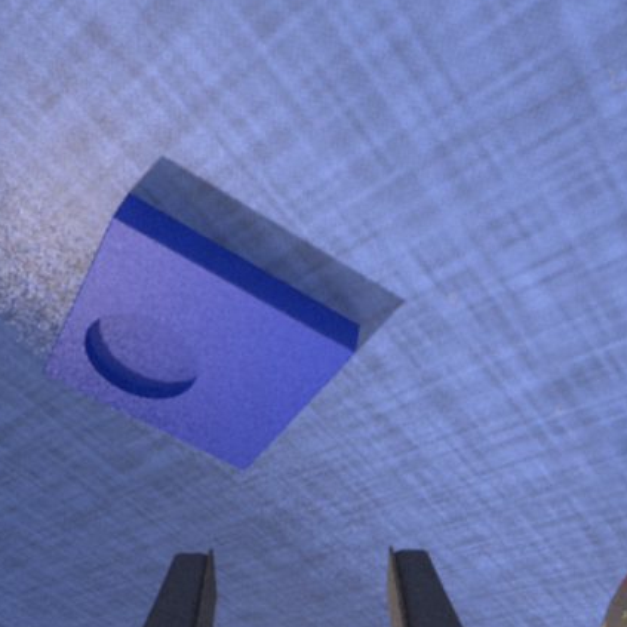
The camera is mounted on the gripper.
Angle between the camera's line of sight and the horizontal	50 degrees
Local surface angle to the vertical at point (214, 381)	90 degrees
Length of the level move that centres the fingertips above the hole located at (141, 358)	7.4 cm
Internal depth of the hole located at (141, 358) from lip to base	0.5 cm
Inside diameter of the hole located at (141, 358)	3.7 cm
